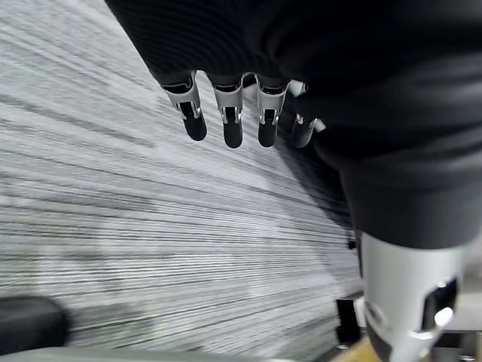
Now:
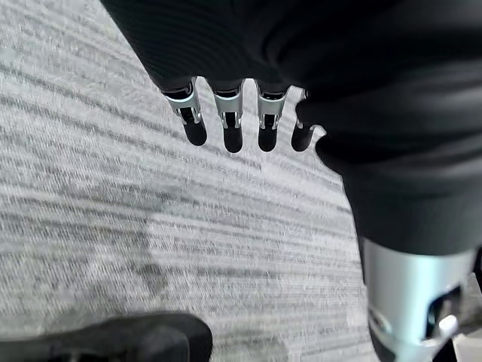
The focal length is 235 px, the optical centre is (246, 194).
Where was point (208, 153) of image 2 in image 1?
[81, 131]
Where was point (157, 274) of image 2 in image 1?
[1, 263]
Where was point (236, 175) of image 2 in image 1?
[121, 155]
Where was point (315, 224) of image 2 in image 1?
[220, 204]
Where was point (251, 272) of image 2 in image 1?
[135, 254]
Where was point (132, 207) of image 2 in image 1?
out of view
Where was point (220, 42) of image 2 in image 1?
on the gripper
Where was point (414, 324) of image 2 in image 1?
on the gripper
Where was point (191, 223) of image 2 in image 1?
[53, 207]
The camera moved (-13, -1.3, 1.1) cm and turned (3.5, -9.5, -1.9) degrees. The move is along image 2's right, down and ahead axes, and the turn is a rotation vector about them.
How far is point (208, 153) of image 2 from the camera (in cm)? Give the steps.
Same point in image 1: (81, 131)
Lens distortion: small
With the camera's turn undone = (81, 131) rotated by (-3.5, 9.5, 1.9) degrees = (137, 147)
Disparity in x = 137 - 208 = -71 px
Pixels from centre = 137 - 246 = -109 px
Depth = (focal length * move right - pixels from centre * move ahead) / disparity = (235 * (-13) - (-109) * 1.1) / (-71) = (-3055 - (-119.9)) / (-71) = -2935.1 / (-71) = 41.3 cm
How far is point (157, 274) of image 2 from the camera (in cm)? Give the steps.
Same point in image 1: (1, 263)
Lens distortion: small
With the camera's turn undone = (1, 263) rotated by (-3.5, 9.5, 1.9) degrees = (66, 261)
Disparity in x = 66 - 157 = -91 px
Pixels from centre = 66 - 246 = -180 px
Depth = (focal length * move right - pixels from centre * move ahead) / disparity = (235 * (-13) - (-180) * 1.1) / (-91) = (-3055 - (-198)) / (-91) = -2857 / (-91) = 31.4 cm
